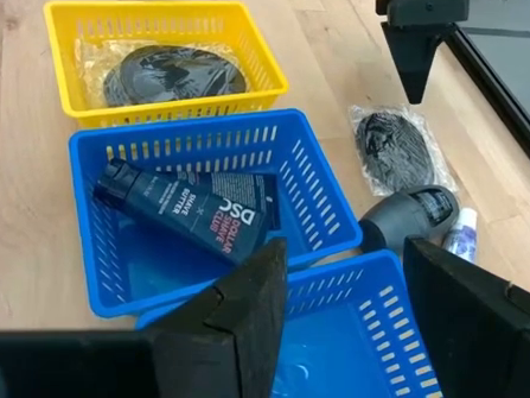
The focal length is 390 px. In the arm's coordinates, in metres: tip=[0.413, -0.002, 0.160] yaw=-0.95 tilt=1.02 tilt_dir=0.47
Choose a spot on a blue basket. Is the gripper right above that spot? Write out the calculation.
Blue basket: pixel (342, 339)
Spot straight below the gripper: (262, 371)
Offset right in the image ≈ 0.052 m
Offset up in the image ≈ 0.022 m
Image right, in the arm's axes = (cos(yaw), sin(yaw)) = (cos(-0.95), sin(-0.95)) = (0.582, -0.813)
Image up, in the arm's axes = (-sin(yaw), cos(yaw)) = (0.813, 0.582)
Move = offset right × image right + offset up × image up = 0.052 × (0.582, -0.813) + 0.022 × (0.813, 0.582) = (0.048, -0.029) m
New position = tip + move = (0.413, -0.002) + (0.048, -0.029) = (0.461, -0.031) m
Length of the move = √(0.048² + (-0.029)²) = 0.056 m
Lined up (within 0.02 m)? 0.056 ≥ 0.02, so no
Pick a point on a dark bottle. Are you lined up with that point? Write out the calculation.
Dark bottle: pixel (189, 209)
Spot straight below the gripper: (262, 371)
Offset right in the image ≈ -0.057 m
Offset up in the image ≈ 0.074 m
Image right, in the arm's axes = (cos(yaw), sin(yaw)) = (cos(-0.95), sin(-0.95)) = (0.582, -0.813)
Image up, in the arm's axes = (-sin(yaw), cos(yaw)) = (0.813, 0.582)
Move = offset right × image right + offset up × image up = -0.057 × (0.582, -0.813) + 0.074 × (0.813, 0.582) = (0.027, 0.089) m
New position = tip + move = (0.413, -0.002) + (0.027, 0.089) = (0.440, 0.087) m
Length of the move = √(0.027² + 0.089²) = 0.093 m
Lined up (within 0.02 m)? 0.093 ≥ 0.02, so no
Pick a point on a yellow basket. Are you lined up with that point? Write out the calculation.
Yellow basket: pixel (70, 42)
Spot straight below the gripper: (262, 371)
Offset right in the image ≈ -0.169 m
Offset up in the image ≈ 0.208 m
Image right, in the arm's axes = (cos(yaw), sin(yaw)) = (cos(-0.95), sin(-0.95)) = (0.582, -0.813)
Image up, in the arm's axes = (-sin(yaw), cos(yaw)) = (0.813, 0.582)
Move = offset right × image right + offset up × image up = -0.169 × (0.582, -0.813) + 0.208 × (0.813, 0.582) = (0.071, 0.258) m
New position = tip + move = (0.413, -0.002) + (0.071, 0.258) = (0.484, 0.256) m
Length of the move = √(0.071² + 0.258²) = 0.268 m
Lined up (within 0.02 m)? 0.268 ≥ 0.02, so no
